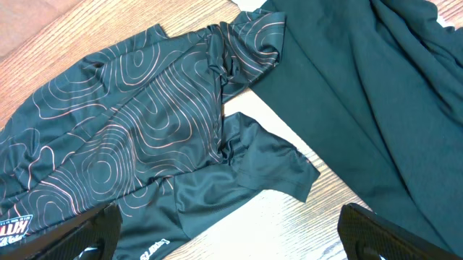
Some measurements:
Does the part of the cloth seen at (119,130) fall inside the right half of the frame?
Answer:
no
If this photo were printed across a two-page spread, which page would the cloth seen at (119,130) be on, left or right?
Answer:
left
